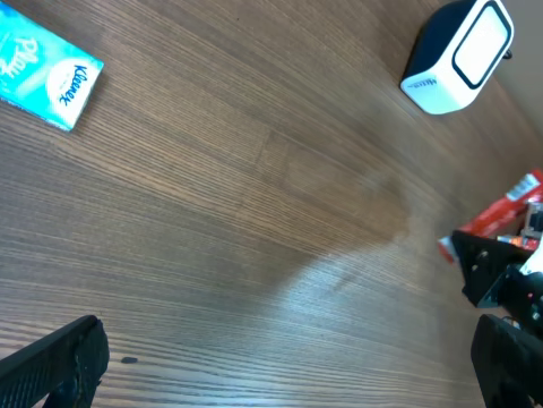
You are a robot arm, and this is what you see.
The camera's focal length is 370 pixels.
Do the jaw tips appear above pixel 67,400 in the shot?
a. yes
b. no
a
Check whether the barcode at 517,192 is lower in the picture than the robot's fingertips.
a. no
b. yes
a
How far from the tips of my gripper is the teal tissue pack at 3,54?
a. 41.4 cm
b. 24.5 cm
b
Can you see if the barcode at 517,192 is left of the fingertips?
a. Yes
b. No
b
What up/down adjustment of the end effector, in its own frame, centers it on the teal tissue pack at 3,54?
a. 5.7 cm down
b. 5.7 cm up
b
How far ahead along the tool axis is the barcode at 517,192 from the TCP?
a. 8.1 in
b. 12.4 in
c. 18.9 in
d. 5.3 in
b
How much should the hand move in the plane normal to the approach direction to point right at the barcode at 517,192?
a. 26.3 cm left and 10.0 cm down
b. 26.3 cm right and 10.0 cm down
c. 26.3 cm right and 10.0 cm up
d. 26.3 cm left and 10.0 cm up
b
